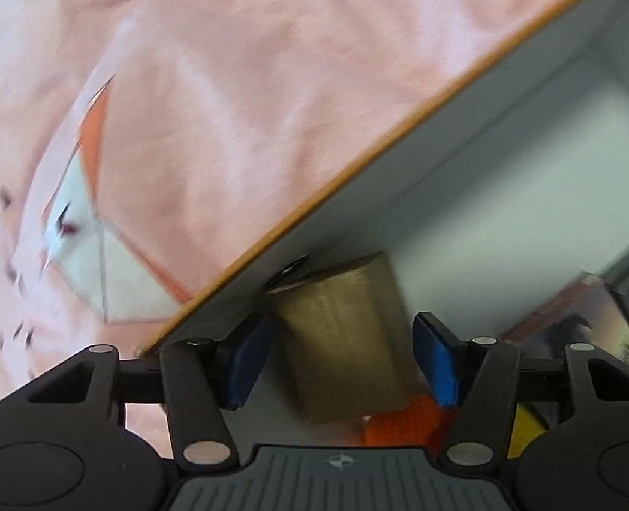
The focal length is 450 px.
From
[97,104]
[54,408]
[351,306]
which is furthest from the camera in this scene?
[97,104]

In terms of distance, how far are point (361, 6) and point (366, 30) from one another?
0.060 feet

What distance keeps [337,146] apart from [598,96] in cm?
14.0

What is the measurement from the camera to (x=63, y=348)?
10.26 inches

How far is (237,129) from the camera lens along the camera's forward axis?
22.6cm

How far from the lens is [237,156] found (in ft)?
0.744

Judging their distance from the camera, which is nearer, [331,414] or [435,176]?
[331,414]

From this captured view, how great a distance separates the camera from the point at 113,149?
22.7 centimetres

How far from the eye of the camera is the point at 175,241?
236 mm

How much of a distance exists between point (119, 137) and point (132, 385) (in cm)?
17.8

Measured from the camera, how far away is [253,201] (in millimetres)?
226

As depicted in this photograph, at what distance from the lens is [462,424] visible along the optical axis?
70 millimetres

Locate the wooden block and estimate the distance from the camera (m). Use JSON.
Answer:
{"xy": [347, 337], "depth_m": 0.167}

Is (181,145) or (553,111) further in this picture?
(181,145)

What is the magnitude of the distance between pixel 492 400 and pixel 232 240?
176 millimetres

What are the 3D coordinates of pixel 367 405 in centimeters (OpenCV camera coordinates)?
(2.0, 5.9, 16.9)

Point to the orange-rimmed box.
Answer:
(458, 104)

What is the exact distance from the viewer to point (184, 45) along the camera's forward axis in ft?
0.762

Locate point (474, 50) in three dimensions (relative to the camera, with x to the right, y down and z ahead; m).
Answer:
(0.084, -0.108, 0.208)
